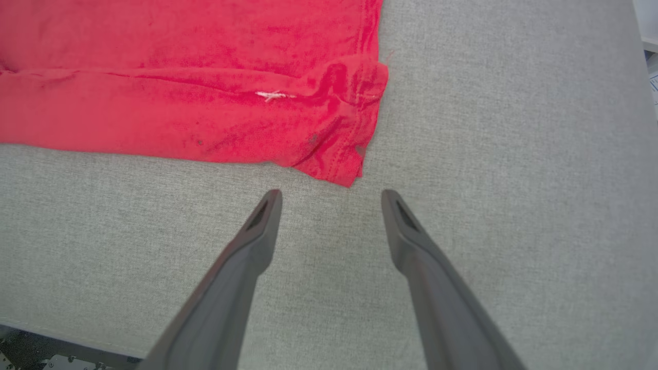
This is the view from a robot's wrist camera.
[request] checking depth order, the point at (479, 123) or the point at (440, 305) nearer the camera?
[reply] the point at (440, 305)
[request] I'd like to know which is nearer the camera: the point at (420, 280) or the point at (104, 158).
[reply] the point at (420, 280)
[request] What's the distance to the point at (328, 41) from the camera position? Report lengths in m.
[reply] 0.190 m
